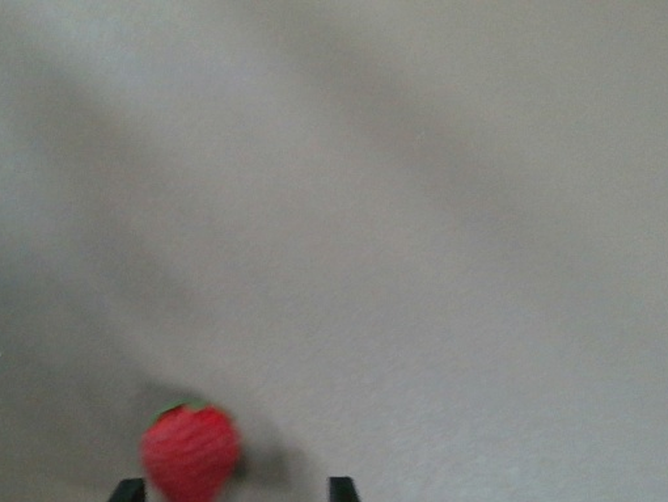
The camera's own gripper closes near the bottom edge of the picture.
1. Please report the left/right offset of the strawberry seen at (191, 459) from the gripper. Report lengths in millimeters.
left 15 millimetres
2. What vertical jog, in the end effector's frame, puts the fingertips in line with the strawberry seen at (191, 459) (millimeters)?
up 13 millimetres
